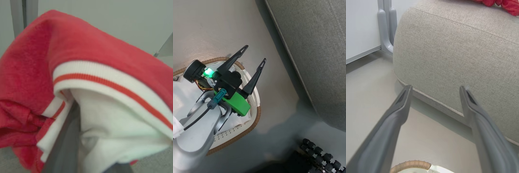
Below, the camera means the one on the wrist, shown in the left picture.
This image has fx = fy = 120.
**Question:** Pixel (144, 23) and pixel (4, 48): which is further from the camera?
**Answer:** pixel (144, 23)

**Question:** Pixel (127, 24) and pixel (110, 14): which is further from the camera?
**Answer:** pixel (127, 24)

**Question:** Pixel (130, 26) and pixel (19, 20): which is further from the camera?
**Answer:** pixel (130, 26)

**Question:** How far from the camera would you say pixel (83, 14) is? A rough figure will do.
**Answer:** about 0.48 m

**Question:** Checking: how far is pixel (19, 20) from pixel (83, 14)? A rough figure will do.
**Answer:** about 0.24 m

**Question:** how far between pixel (130, 26) and pixel (127, 24)
A rough figure will do.
**Answer:** about 0.03 m

